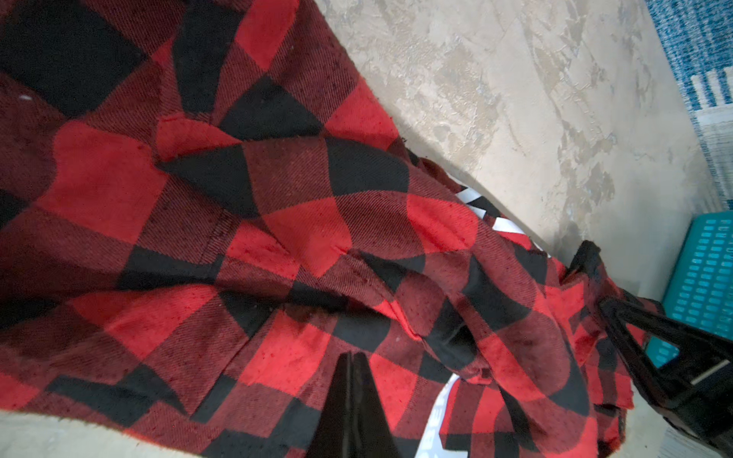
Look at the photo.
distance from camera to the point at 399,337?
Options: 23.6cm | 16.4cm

16.4cm

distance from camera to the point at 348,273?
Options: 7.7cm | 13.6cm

13.6cm

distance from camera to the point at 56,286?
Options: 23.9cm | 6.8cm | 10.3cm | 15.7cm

10.3cm

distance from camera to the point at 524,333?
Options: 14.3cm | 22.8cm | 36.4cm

14.3cm

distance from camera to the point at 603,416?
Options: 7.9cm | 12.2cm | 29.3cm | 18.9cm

29.3cm

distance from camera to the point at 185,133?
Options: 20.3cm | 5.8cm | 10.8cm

10.8cm

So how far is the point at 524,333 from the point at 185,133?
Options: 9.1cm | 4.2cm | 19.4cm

19.4cm

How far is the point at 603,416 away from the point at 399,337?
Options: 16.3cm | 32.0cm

32.0cm

